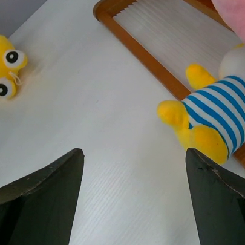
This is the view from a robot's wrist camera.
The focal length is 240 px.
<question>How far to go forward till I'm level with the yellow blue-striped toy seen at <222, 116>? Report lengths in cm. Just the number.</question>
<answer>7.0</answer>
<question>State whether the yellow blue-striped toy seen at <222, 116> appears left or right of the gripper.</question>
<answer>right</answer>
